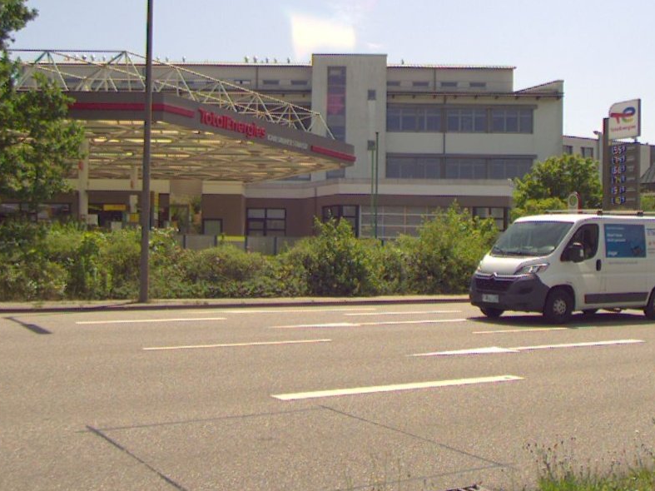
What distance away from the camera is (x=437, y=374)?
891 cm

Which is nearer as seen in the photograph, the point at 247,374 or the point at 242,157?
the point at 247,374

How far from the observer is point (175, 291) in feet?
68.0

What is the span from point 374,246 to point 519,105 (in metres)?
49.0

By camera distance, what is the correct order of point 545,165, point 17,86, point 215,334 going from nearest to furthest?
1. point 215,334
2. point 17,86
3. point 545,165

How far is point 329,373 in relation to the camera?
8.83 m

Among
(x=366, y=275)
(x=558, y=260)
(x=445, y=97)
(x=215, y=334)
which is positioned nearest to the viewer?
(x=215, y=334)

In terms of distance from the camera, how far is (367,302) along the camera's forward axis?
19.0 meters

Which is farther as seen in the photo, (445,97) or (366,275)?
(445,97)

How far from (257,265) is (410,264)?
5113mm

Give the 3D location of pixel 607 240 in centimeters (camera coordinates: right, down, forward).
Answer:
(572, -10, 1702)

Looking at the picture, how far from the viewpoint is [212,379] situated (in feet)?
27.4

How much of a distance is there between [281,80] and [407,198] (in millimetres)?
33140

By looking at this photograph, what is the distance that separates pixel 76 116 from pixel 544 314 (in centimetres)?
1372

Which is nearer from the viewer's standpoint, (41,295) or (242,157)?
(41,295)

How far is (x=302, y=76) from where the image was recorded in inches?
2893

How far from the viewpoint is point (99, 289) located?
66.6ft

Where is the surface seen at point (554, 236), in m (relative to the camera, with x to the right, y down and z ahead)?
(5.00, -0.19, 18.27)

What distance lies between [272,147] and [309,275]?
12.9 metres

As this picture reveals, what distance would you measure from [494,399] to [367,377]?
137 centimetres

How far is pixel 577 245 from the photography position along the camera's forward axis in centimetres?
1676

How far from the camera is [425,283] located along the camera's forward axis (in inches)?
999

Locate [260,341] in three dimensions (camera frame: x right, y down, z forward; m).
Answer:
(-0.93, 1.28, 11.37)
